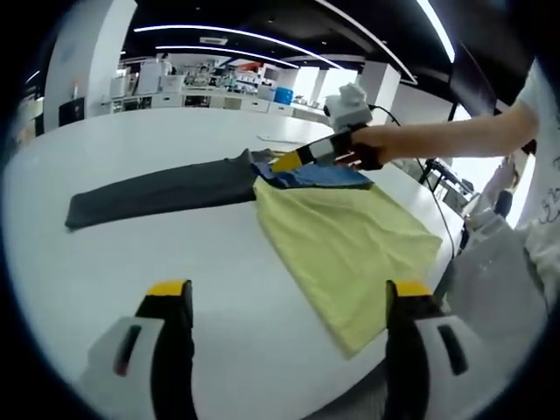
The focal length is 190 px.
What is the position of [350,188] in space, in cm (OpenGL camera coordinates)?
(14.5, 3.7, -40.8)

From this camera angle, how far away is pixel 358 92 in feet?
0.800

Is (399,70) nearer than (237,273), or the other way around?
(237,273)

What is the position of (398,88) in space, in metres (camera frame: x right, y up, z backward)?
(3.270, 3.410, -3.906)

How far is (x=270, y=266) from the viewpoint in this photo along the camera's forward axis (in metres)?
0.189

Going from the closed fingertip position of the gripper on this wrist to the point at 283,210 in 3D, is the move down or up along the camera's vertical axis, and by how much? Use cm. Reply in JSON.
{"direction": "up", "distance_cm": 4.2}

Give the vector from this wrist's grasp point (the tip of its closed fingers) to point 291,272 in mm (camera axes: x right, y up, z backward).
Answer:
(7, -22, -65)

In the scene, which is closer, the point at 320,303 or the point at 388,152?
the point at 320,303

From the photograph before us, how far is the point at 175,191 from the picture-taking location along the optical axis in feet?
0.794

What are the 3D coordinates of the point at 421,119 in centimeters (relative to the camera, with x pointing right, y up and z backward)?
(361.9, 230.4, -362.3)

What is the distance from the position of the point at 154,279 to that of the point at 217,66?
22.684 feet

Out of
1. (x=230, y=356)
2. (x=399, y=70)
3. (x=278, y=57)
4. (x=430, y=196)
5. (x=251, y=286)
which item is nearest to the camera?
(x=230, y=356)

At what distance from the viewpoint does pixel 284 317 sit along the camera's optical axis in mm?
145

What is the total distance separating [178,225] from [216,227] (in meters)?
0.048

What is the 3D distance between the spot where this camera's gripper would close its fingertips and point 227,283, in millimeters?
69

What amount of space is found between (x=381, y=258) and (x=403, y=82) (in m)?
5.999

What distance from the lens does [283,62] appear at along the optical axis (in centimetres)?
568.9

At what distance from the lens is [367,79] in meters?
3.562

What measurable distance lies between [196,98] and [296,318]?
17.648 feet

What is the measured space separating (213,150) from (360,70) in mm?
6151

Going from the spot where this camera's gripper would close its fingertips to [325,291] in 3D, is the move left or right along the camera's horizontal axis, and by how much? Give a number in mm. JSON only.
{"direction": "right", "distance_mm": 42}

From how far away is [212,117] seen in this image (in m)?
0.692

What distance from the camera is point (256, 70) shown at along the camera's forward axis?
209.57 inches

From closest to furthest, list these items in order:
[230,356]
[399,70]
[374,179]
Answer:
[230,356]
[374,179]
[399,70]

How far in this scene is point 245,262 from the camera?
18.5 cm

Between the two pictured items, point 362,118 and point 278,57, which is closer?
point 362,118

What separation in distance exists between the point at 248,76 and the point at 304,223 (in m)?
6.651
